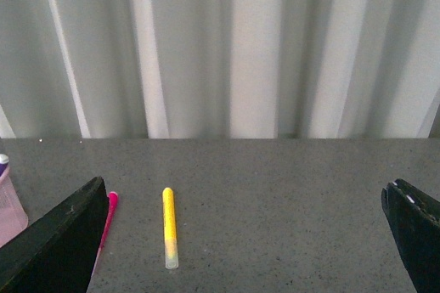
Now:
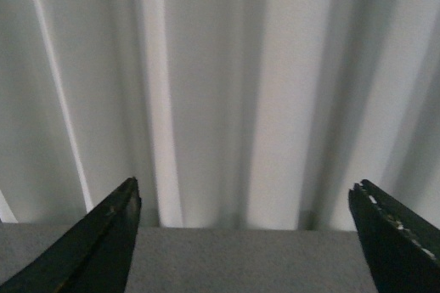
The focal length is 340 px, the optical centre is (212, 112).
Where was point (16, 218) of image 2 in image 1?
[15, 134]
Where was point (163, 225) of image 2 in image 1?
[151, 136]
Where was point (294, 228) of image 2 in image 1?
[274, 137]
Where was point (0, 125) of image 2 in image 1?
out of view
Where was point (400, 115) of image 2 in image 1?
[363, 9]
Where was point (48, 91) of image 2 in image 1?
[41, 0]
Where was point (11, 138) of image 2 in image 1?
[7, 47]
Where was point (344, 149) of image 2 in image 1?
[317, 54]
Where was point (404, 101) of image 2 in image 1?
out of view
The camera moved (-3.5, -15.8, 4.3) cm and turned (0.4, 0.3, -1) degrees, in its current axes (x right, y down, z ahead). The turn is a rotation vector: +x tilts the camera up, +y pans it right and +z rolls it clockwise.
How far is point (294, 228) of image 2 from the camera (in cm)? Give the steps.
In image 1: (274, 137)
Lens distortion: small
Without the rotation = (274, 137) rotated by (-0.4, -0.3, 1) degrees = (272, 140)
Disparity in y = 140 - 228 = -88 px
Pixels from centre = 140 - 112 = 28 px
Depth = (focal length * move down - pixels from centre * move ahead) / disparity = (340 * (-15.8) - 28 * 4.3) / (-88) = (-5372 - 120.4) / (-88) = -5492.4 / (-88) = 62.4 cm
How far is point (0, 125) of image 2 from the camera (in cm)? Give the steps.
In image 1: out of view, so can't triangulate
Depth by eye: about 51.8 cm
